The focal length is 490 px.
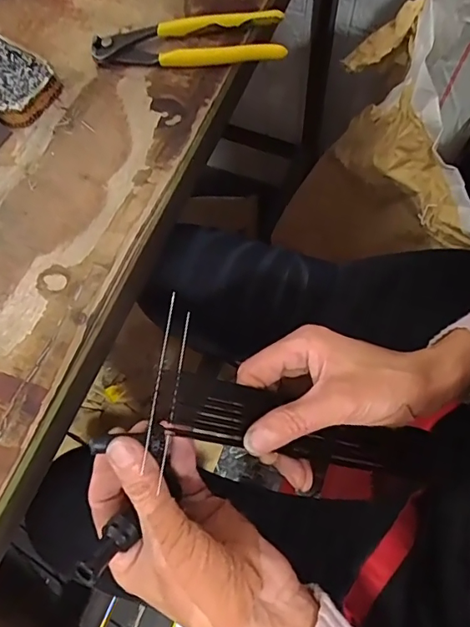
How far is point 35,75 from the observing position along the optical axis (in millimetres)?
407

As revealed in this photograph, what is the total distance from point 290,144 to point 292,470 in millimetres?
854

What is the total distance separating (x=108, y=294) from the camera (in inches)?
14.03

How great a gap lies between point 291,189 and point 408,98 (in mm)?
668

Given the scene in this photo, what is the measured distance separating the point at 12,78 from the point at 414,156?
1.265ft

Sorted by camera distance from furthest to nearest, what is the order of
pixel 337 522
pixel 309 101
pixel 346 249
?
1. pixel 309 101
2. pixel 346 249
3. pixel 337 522

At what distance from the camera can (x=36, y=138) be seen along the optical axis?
40.2 centimetres

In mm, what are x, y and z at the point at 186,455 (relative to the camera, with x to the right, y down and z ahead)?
(-29, 84, 289)

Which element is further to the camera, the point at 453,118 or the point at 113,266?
the point at 453,118

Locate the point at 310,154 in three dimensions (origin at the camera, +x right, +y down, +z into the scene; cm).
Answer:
(15.9, -33.2, 101.4)

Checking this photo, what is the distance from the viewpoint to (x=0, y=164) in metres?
0.394

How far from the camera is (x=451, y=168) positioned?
0.463 m

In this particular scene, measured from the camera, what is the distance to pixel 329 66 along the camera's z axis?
0.818 m

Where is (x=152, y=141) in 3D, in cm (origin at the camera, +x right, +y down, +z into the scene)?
(-6.7, -13.9, 39.4)

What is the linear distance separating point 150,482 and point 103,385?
0.849 metres

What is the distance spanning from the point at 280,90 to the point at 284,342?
0.735 meters

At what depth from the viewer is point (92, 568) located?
0.240 meters

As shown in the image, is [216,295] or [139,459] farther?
[216,295]

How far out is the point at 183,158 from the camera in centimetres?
39.2

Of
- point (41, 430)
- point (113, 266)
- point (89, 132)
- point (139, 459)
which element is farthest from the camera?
point (89, 132)

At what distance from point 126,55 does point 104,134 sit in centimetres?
7.8

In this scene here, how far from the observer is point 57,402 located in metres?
0.336

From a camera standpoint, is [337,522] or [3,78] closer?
[3,78]
